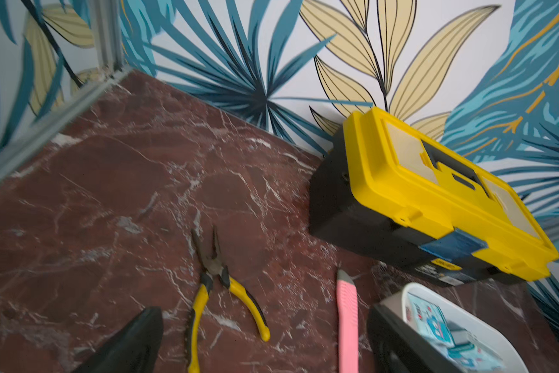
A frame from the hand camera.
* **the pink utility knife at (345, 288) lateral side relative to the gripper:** right
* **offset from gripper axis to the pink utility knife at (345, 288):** right 129 millimeters; down 195 millimeters
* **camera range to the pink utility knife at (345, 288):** 343 millimeters
